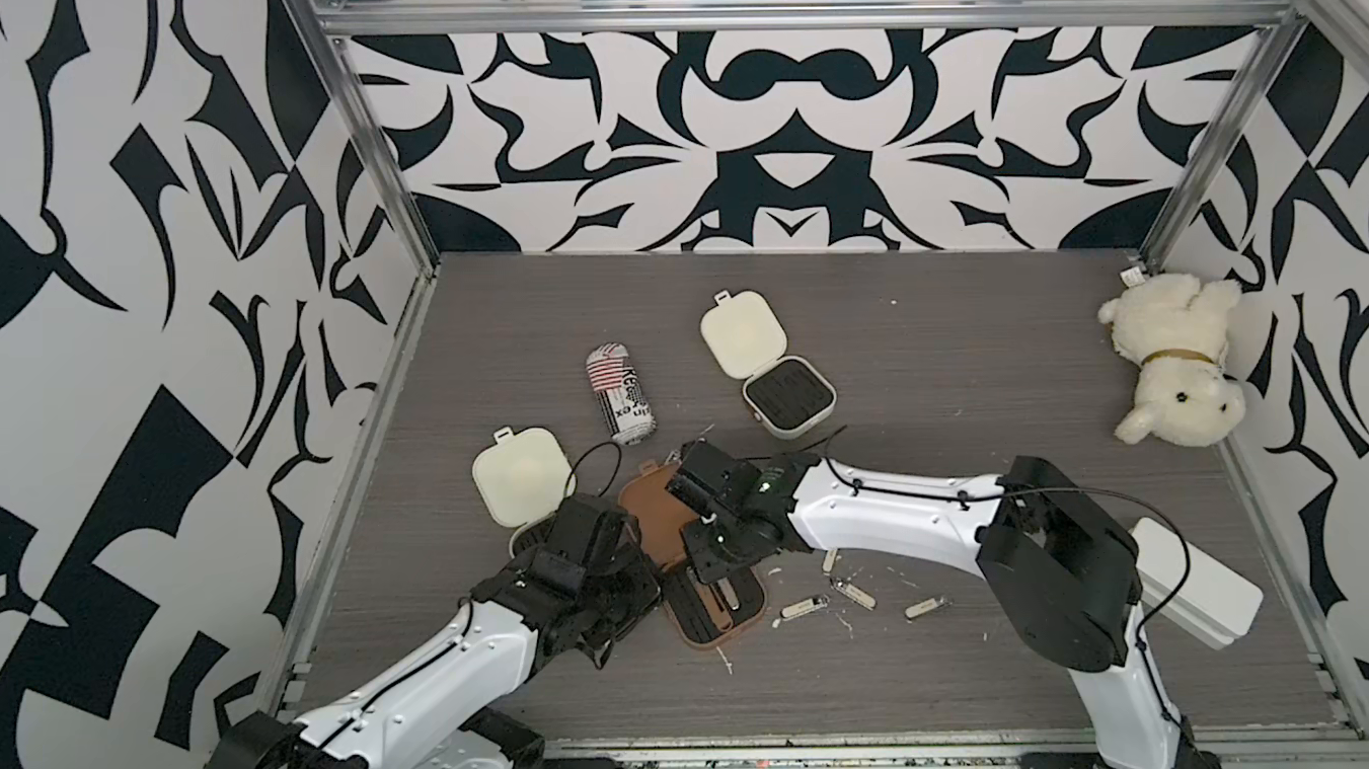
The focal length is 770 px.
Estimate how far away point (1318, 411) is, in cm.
91.7
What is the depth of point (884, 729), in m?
0.805
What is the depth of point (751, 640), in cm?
85.5
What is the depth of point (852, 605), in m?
0.880
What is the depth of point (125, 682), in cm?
67.5
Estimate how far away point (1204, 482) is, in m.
0.981
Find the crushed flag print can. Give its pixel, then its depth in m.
(630, 413), 1.000 m
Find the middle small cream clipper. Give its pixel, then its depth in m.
(867, 599), 0.880 m
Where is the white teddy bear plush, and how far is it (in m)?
(1175, 327), 1.030 m
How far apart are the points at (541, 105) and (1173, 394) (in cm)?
92.5
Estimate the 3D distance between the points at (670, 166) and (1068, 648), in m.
0.848
